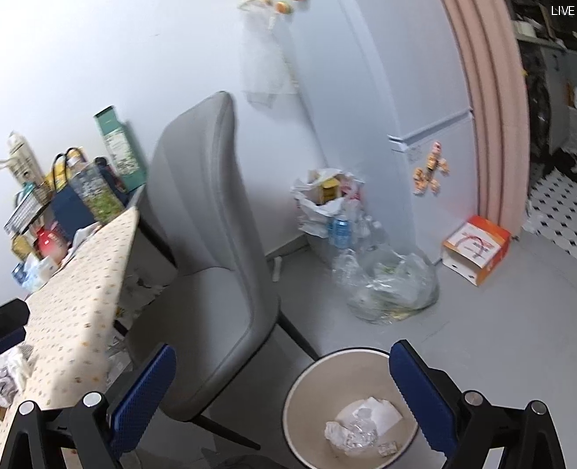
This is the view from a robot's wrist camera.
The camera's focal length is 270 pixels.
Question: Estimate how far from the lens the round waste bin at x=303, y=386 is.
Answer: Roughly 444mm from the viewpoint.

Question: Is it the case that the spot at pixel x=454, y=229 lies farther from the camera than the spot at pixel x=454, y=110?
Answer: yes

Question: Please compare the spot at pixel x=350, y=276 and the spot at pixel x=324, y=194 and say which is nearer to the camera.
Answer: Looks like the spot at pixel x=350, y=276.

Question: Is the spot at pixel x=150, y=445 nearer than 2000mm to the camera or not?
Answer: yes

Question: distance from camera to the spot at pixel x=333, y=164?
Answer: The camera is 1177mm from the spot at pixel x=333, y=164.

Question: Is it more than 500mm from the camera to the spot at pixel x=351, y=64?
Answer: yes

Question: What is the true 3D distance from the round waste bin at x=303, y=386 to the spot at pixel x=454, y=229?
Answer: Somewhere around 900mm.

